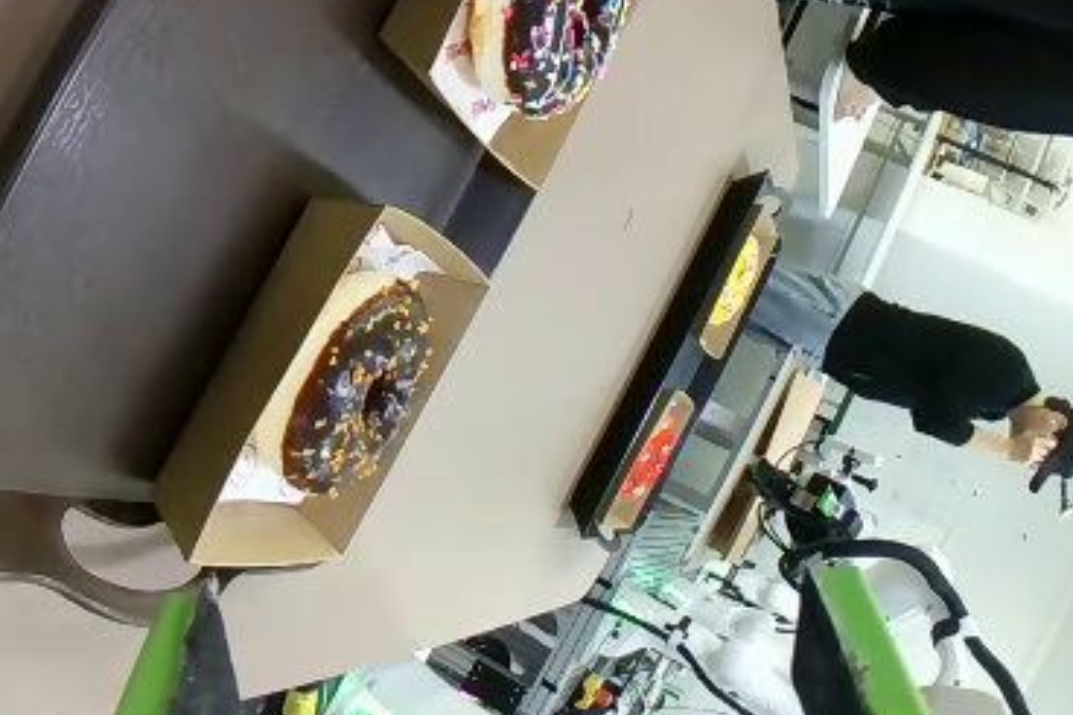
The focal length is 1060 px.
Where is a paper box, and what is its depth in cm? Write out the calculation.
Pixel: (217, 532)
Opposite edges: (227, 563), (414, 220)
Size in pixels = √((414 − 227)² + (563 − 220)²) = 391 px
True size ≈ 14.9 cm
Distance = focal length × true size ÷ size in pixels = 1060 × 14.9 ÷ 391 = 40.4 cm
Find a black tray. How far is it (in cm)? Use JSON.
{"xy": [223, 89], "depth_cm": 31.2}
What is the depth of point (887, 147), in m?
3.843
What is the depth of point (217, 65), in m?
0.304
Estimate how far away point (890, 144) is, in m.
3.839
